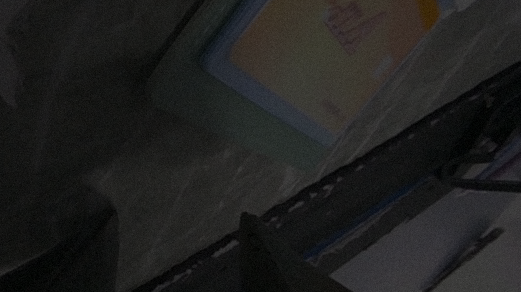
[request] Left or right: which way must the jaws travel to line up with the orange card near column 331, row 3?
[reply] right
